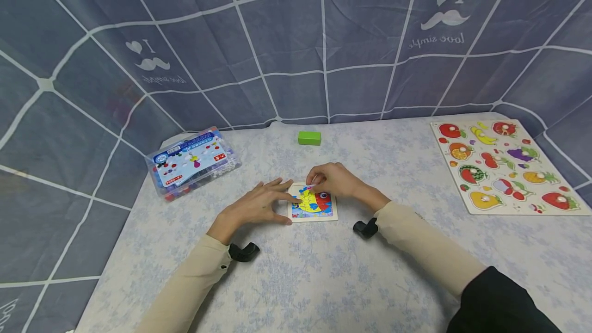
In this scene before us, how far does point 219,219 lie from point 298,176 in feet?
0.729

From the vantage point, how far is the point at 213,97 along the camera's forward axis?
57.6cm

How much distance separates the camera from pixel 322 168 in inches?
18.27

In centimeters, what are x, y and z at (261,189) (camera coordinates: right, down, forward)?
(-7.9, 5.6, 46.1)

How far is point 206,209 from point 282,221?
19.4 cm

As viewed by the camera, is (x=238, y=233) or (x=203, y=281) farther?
(x=238, y=233)

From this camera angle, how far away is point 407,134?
1.976 ft

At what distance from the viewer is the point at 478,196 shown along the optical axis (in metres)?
0.470

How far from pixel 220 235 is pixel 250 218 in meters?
0.061

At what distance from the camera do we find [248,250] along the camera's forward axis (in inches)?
16.39

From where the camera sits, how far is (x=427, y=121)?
0.620 meters

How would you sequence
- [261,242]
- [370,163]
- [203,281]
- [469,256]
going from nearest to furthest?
[469,256] → [203,281] → [261,242] → [370,163]

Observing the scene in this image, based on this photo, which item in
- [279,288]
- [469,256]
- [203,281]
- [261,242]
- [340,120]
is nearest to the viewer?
[469,256]

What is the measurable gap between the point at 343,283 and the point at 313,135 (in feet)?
1.273

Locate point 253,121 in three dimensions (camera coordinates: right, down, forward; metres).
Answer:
(-0.141, -0.154, 0.677)

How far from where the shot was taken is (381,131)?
61.5cm

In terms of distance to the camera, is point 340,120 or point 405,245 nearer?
point 405,245

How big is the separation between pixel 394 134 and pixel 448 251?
0.376m

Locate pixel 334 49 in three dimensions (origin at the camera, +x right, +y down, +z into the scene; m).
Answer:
(0.074, -0.275, 0.463)

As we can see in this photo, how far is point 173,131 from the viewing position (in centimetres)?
68.8

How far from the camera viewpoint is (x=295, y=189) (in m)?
0.532

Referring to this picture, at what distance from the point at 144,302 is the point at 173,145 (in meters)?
0.403
